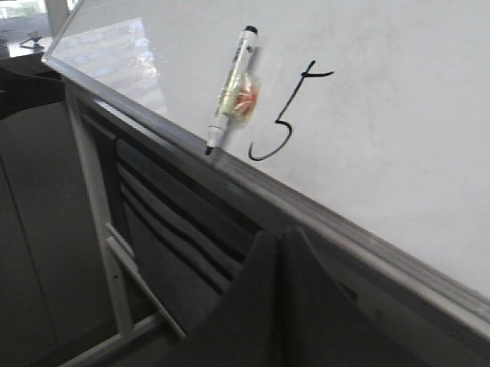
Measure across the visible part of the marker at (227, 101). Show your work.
True size ≈ 12.6 cm
Edges: (210, 152), (253, 27)
Size in the image = √((253 − 210)² + (152 − 27)²) = 132 px
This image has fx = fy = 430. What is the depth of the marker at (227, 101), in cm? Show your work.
Distance = focal length × true size / size in the image = 430 × 12.6 / 132 = 41.0 cm
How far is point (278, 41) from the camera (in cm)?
41.8
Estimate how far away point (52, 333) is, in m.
1.08
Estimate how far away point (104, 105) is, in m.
0.61
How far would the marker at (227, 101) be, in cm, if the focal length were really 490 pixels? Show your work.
Distance = focal length × true size / size in the image = 490 × 12.6 / 132 = 46.8 cm
